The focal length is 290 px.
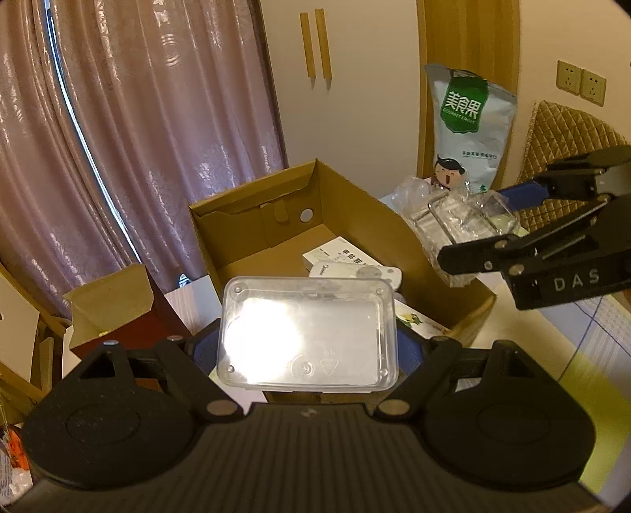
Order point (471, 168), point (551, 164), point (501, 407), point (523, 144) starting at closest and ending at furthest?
point (501, 407), point (551, 164), point (471, 168), point (523, 144)

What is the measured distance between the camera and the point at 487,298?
0.742 ft

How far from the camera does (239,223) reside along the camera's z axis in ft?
1.427

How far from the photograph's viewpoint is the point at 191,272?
139.3 cm

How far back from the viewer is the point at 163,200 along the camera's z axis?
3.742 ft

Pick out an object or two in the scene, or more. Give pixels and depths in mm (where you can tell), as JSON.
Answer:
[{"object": "white remote", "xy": [355, 273]}, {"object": "cardboard box", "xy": [355, 205], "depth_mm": 392}, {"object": "lidded plastic tub", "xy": [310, 335], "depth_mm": 124}, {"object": "white carton", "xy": [335, 252], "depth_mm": 417}]

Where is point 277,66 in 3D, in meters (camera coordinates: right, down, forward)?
(-0.122, -0.706, 0.961)

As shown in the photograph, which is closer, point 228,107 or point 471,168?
point 471,168

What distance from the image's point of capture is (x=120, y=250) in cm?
112.5

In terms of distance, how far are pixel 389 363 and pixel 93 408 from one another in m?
0.106

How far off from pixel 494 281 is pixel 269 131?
1092 millimetres

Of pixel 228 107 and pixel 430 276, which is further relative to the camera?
pixel 228 107

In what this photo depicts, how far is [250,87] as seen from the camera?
104.2cm

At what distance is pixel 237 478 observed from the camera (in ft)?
0.127

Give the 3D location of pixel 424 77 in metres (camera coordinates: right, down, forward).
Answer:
(0.227, -0.343, 0.472)

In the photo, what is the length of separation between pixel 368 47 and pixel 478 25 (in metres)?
0.287

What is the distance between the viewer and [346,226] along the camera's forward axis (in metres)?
0.445

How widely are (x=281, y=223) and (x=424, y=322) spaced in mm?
281
